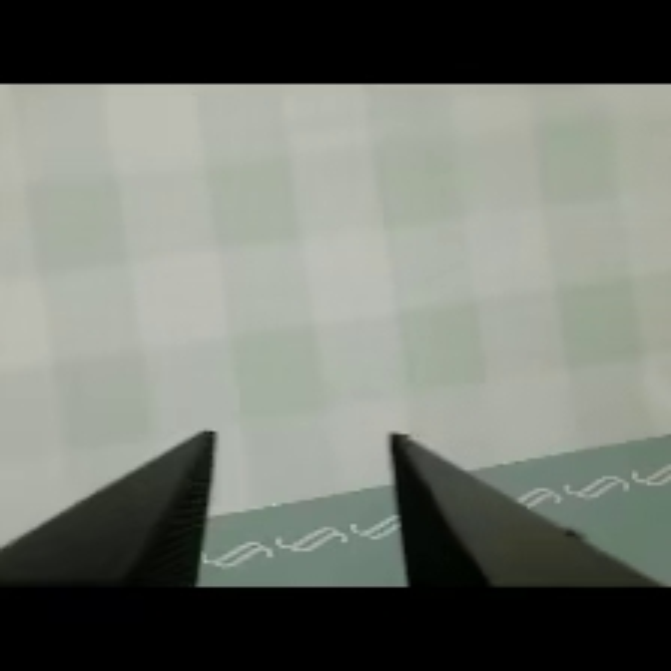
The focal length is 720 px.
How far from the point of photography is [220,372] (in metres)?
0.32

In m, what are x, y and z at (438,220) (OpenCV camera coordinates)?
(0.059, -0.059, 0.334)

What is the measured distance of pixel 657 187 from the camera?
34.7 centimetres

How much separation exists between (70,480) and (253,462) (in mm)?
80

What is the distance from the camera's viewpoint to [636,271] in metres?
0.35

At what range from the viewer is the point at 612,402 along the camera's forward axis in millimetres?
343

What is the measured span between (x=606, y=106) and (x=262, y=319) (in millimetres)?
195

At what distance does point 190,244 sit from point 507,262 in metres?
0.15

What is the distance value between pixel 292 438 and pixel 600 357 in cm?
15.2

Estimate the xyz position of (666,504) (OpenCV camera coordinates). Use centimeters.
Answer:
(17.0, 7.6, 34.5)

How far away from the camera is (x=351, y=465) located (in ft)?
1.08

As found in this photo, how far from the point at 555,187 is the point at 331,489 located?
0.18 metres

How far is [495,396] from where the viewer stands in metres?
0.34

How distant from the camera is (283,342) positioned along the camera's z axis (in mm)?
325

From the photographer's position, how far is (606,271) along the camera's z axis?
0.34 metres

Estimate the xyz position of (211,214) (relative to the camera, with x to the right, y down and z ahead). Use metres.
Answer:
(-0.045, -0.060, 0.322)

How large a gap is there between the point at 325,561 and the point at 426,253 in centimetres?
14.9

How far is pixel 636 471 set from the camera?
344mm
